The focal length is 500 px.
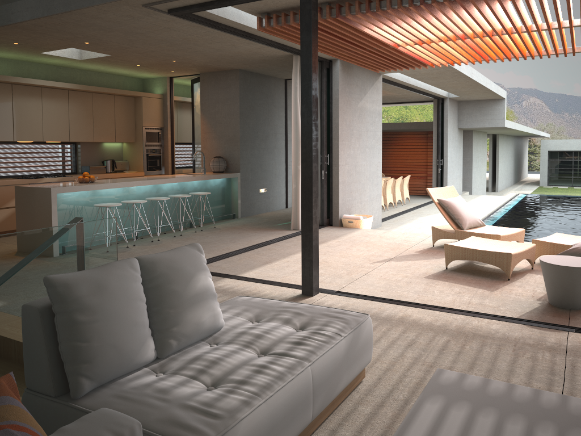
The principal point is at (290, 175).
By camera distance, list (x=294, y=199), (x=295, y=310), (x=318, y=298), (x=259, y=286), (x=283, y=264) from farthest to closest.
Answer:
(x=294, y=199)
(x=283, y=264)
(x=259, y=286)
(x=318, y=298)
(x=295, y=310)

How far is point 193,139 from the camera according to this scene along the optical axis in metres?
11.3

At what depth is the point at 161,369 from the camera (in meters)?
2.32

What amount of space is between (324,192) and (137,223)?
3.20m

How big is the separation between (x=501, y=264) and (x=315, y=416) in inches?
144

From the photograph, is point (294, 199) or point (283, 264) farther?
point (294, 199)

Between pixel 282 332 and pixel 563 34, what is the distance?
5.76 metres

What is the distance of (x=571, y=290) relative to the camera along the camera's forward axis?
169 inches

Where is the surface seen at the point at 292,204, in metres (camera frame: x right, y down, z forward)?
(0.03, 0.48, 8.46)

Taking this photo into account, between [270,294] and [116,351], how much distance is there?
2.74 metres

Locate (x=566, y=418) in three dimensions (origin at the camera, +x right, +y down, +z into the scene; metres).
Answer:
(1.16, 1.02, 2.11)

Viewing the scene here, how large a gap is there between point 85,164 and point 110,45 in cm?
331

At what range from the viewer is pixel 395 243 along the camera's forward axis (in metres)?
7.39

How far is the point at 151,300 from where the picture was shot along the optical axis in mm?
2439

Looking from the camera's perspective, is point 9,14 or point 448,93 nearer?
point 9,14

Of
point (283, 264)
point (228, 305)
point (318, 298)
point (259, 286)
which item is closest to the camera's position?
point (228, 305)

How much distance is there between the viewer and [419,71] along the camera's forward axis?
34.2 ft

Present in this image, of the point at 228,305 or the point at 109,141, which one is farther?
the point at 109,141

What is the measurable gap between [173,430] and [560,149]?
106 ft

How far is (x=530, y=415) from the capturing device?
7.02ft

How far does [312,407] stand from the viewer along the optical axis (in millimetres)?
2335

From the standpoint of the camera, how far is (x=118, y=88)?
10651mm

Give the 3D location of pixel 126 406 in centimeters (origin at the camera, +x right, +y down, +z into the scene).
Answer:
(-63, 89, 193)
